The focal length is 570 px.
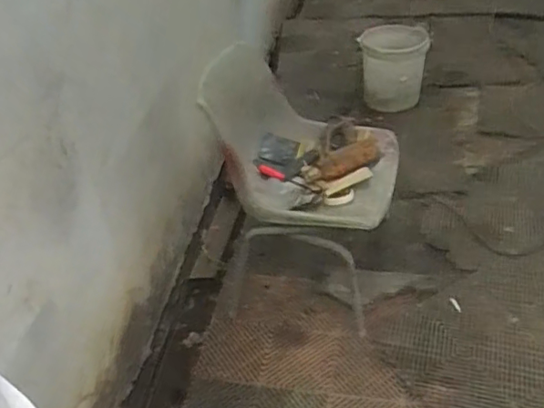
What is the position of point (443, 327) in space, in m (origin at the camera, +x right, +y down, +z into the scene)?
(0.510, 0.367, 1.662)

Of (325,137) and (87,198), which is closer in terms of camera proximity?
(87,198)

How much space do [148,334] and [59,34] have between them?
0.92 m

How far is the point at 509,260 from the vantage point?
6.052ft

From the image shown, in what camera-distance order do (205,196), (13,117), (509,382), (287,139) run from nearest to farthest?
(13,117)
(509,382)
(287,139)
(205,196)

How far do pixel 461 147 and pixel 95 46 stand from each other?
1.62 metres

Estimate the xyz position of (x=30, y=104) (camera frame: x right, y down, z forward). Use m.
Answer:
(-0.447, -0.185, 1.070)

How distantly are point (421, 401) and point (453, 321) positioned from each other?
0.913 feet

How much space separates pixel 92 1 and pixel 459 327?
4.324 ft

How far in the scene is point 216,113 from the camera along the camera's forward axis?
1435 mm

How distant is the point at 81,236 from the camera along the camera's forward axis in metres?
1.27

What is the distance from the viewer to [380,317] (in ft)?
5.68

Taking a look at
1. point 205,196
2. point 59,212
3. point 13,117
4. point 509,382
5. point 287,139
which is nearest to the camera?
point 13,117

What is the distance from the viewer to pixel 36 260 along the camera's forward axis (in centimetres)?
112.4

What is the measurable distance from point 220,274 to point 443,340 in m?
0.84

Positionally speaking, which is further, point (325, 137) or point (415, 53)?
point (415, 53)

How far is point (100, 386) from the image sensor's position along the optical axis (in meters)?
1.44

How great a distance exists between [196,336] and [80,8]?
1.16 meters

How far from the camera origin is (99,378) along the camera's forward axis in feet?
4.70

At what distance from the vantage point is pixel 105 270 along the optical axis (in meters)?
1.42

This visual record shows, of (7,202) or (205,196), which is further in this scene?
(205,196)

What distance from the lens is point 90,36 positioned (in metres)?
1.27

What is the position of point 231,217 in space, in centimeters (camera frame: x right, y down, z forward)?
(-15.0, 5.0, 213.3)
